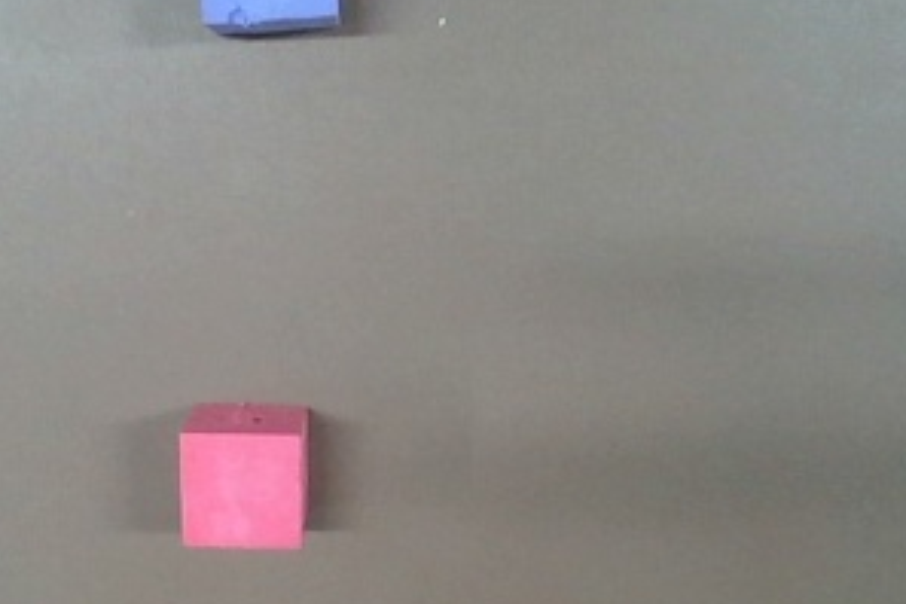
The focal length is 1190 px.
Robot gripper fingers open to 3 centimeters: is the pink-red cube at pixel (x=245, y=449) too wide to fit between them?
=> yes
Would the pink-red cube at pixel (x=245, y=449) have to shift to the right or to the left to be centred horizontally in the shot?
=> right
